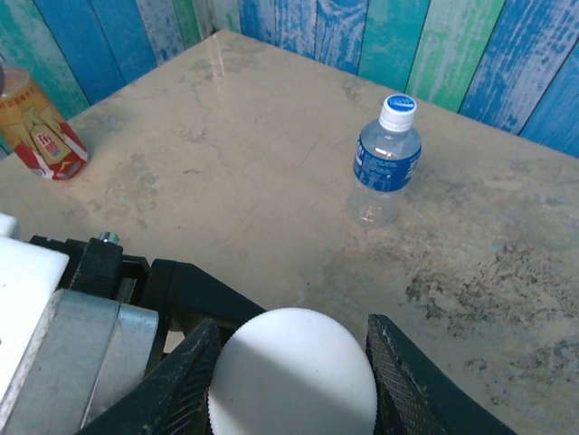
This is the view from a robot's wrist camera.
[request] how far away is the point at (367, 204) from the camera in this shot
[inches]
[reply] 15.7
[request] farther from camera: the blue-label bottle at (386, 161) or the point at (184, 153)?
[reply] point at (184, 153)
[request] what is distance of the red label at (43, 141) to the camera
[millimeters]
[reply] 445
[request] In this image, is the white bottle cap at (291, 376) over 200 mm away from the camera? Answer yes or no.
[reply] No.
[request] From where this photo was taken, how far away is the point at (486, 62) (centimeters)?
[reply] 50.2
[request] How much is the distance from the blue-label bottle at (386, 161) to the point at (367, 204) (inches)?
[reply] 2.8
